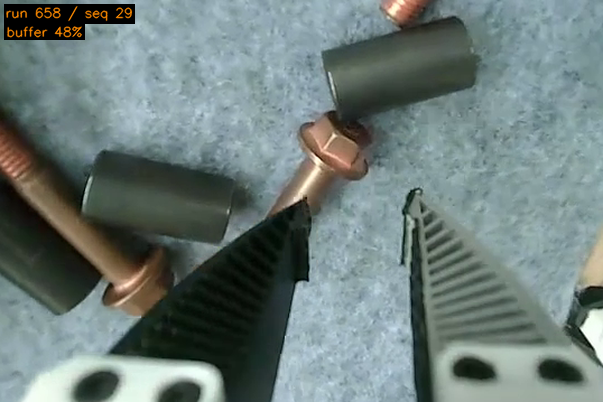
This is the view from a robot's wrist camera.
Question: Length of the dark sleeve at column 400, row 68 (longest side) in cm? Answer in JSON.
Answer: {"value_cm": 3.4}

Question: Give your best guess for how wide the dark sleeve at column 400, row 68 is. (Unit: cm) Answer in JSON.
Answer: {"value_cm": 1.8}

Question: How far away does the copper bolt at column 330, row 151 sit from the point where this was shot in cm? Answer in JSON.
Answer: {"value_cm": 12.2}

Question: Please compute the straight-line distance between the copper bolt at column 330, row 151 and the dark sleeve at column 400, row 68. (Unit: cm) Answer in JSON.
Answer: {"value_cm": 2.6}

